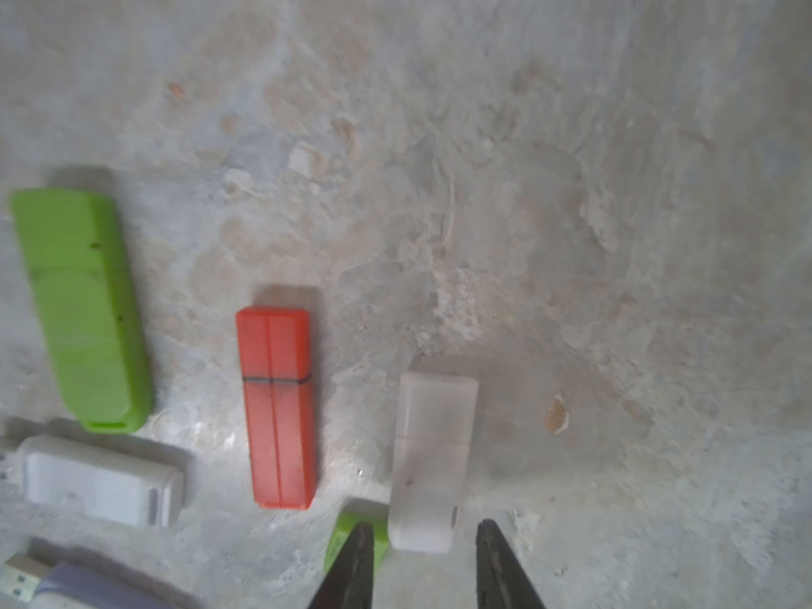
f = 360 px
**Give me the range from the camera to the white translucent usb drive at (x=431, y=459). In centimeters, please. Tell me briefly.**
Depth: 10.2 cm.

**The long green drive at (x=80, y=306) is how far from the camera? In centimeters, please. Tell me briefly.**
About 8.9 cm.

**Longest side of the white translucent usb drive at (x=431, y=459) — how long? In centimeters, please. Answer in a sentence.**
I'd guess 5.2 cm.

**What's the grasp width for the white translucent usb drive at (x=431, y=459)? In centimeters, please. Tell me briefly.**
About 2.1 cm, judging by the image.

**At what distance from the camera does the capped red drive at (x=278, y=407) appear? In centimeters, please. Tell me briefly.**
Roughly 9.6 cm from the viewpoint.

